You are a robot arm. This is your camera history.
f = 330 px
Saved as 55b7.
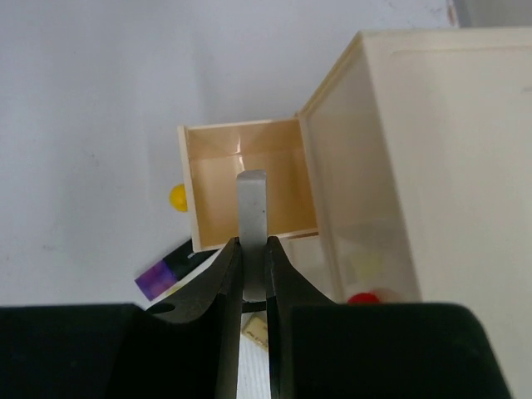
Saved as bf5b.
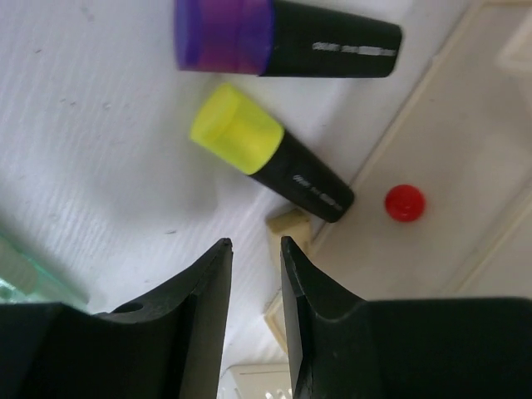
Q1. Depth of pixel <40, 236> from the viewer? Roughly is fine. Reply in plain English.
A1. It's about 13 cm away.

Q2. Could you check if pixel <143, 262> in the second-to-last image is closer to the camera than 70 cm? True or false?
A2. True.

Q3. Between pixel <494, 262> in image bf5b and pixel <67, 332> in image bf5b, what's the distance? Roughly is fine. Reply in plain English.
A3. Somewhere around 15 cm.

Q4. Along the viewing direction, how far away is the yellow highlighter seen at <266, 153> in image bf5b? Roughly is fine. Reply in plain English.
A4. It's 14 cm away.

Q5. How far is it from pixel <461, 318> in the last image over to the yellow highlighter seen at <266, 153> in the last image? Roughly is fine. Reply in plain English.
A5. It's about 11 cm.

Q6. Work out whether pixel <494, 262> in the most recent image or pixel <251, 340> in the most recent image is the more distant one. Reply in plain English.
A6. It would be pixel <251, 340> in the most recent image.

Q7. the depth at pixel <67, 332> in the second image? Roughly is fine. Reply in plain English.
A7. 3 cm from the camera.

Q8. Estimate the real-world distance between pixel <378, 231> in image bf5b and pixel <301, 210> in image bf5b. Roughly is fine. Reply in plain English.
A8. They're about 4 cm apart.

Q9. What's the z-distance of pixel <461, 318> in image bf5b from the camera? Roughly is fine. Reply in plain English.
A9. Somewhere near 3 cm.

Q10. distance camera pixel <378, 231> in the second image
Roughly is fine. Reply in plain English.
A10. Somewhere near 18 cm.

